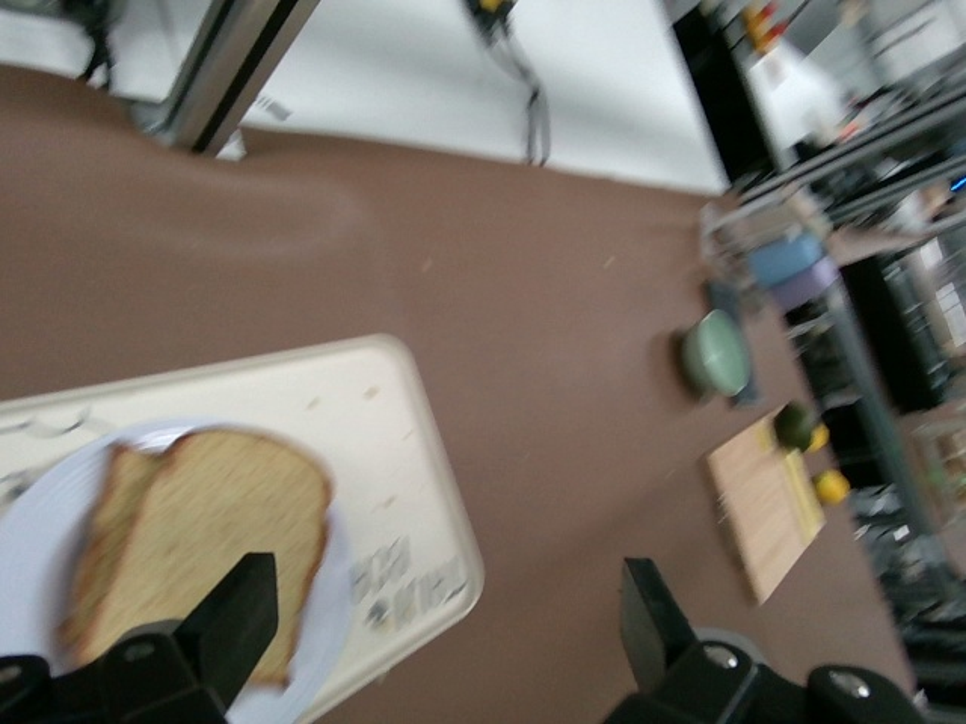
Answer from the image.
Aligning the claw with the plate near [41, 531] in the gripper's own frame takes 9.8in left and 1.9in down.
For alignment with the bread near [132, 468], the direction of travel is left.
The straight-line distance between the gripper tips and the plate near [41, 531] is 11.9in.
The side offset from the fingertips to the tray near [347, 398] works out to 4.5in left.
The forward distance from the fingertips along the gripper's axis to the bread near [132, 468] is 7.1in.
